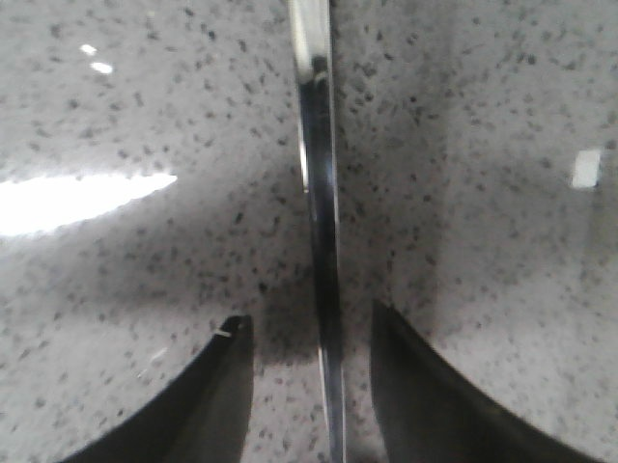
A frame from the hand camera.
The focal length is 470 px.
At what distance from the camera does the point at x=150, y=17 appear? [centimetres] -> 10.3cm.
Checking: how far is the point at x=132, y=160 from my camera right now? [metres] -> 0.111m.
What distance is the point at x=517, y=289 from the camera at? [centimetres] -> 13.9cm.
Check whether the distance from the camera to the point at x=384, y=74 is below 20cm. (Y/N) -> Y.
